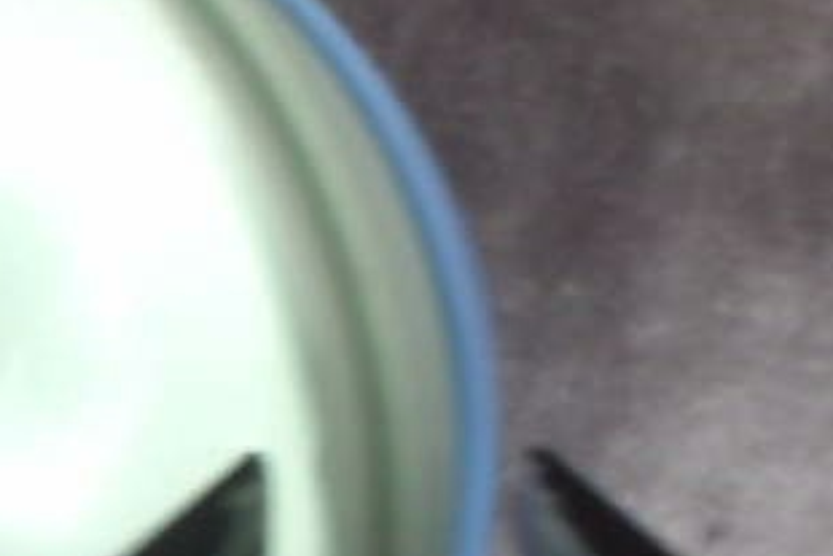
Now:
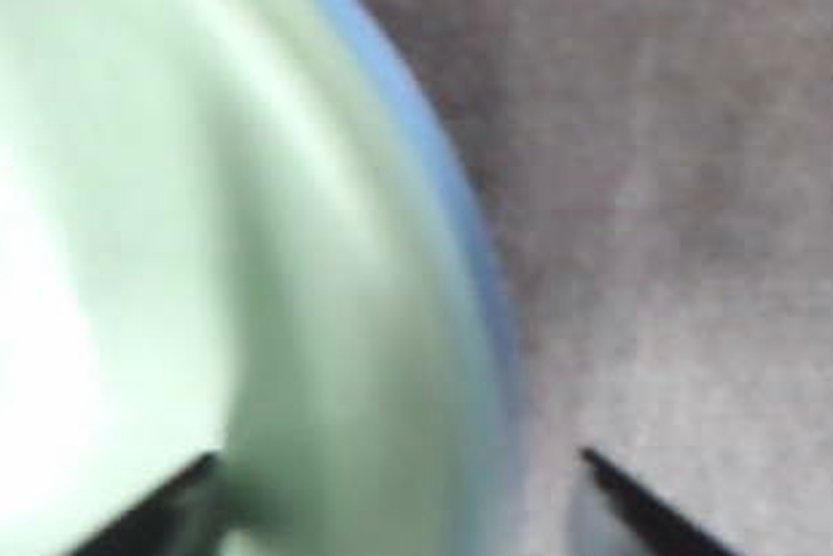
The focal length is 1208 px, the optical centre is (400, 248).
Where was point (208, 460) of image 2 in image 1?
on the gripper
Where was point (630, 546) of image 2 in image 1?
on the gripper
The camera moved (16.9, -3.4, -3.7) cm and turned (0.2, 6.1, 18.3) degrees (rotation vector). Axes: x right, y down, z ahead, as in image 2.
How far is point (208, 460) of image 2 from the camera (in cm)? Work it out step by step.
In image 1: it moves with the camera, so can't triangulate
Depth ≈ 12.6 cm
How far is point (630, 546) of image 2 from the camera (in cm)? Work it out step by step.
In image 1: it moves with the camera, so can't triangulate
Depth ≈ 10.9 cm
